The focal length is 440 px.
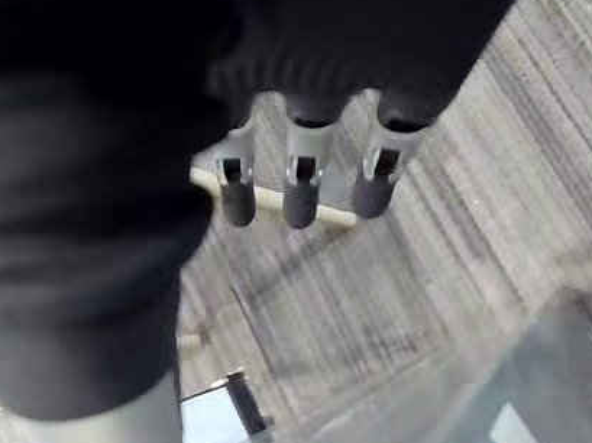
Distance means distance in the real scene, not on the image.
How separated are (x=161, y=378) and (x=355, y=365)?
2.202 ft

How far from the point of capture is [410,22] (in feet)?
0.214

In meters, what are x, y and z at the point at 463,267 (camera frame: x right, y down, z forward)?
(0.230, 0.064, 0.604)

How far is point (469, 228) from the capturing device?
60.3 cm

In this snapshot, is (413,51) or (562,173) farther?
(562,173)

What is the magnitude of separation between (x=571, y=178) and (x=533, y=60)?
0.504 ft

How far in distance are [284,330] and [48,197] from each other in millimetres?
744

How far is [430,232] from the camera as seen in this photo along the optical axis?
62.9cm

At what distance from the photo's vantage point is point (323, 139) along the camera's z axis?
6.31 inches

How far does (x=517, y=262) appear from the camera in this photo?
0.569m

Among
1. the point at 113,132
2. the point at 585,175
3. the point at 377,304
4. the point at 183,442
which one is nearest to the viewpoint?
the point at 113,132

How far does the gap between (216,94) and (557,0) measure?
653mm

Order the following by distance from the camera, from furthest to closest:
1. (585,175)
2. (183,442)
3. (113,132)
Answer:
(585,175) > (183,442) > (113,132)

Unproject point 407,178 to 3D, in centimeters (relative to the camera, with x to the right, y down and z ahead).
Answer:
(16.0, -5.9, 65.1)

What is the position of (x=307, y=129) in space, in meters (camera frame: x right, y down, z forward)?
(0.004, -0.030, 0.153)

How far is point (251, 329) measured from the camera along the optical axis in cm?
79.9

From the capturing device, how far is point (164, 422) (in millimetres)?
62

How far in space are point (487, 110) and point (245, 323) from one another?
52.2 centimetres

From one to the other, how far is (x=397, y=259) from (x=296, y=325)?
216 millimetres

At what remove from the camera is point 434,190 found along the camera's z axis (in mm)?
629

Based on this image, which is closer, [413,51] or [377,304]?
[413,51]

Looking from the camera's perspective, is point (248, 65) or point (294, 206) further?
point (294, 206)

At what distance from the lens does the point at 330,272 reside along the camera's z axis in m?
0.713
